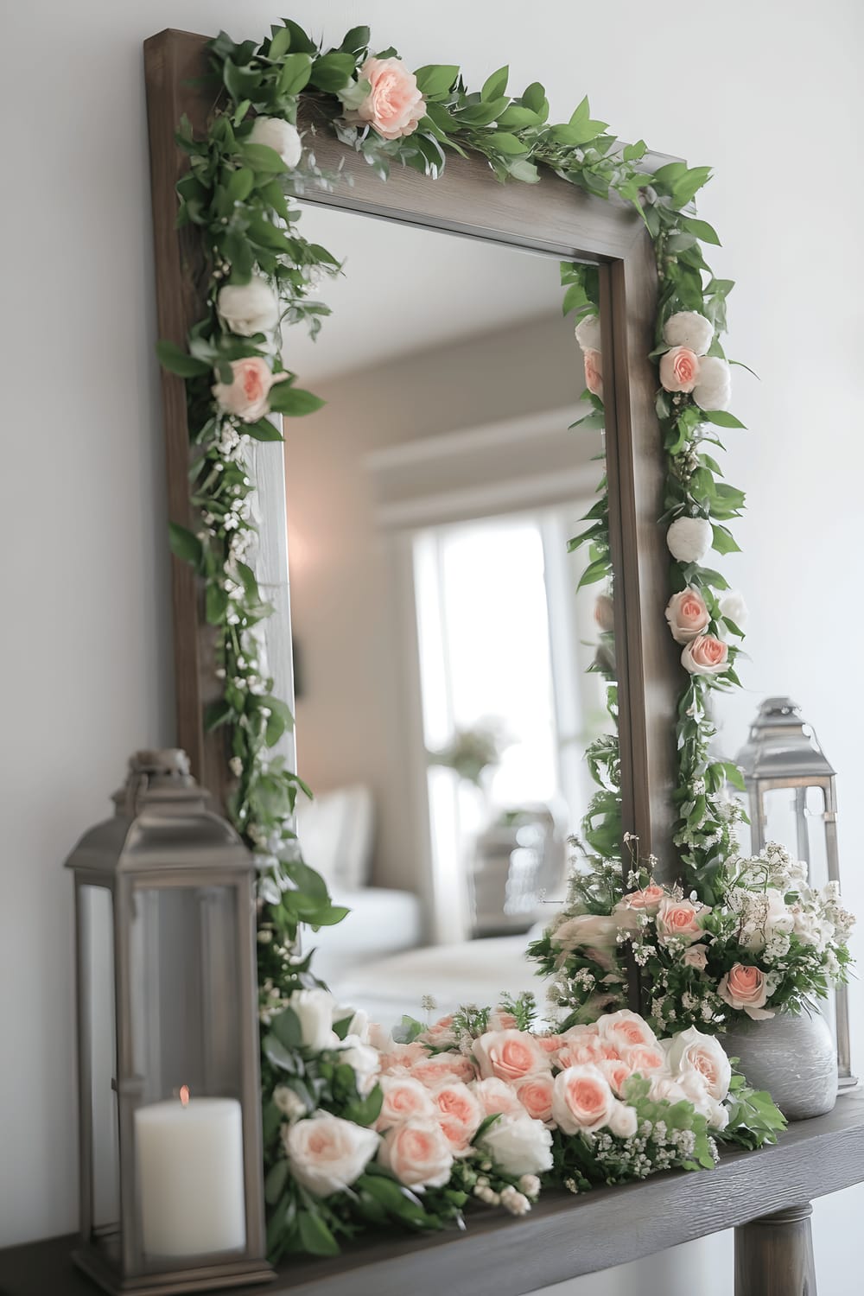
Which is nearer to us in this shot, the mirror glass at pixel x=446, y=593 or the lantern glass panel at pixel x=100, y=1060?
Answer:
The lantern glass panel.
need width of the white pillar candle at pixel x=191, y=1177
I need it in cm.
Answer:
Approx. 6.8 cm.
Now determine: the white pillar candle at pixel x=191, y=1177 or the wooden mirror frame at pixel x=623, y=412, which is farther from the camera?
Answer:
The wooden mirror frame.
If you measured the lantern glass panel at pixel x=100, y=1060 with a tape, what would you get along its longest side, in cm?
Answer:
Approx. 25.4 cm.
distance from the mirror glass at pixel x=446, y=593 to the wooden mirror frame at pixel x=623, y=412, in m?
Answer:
Approx. 0.250 m.
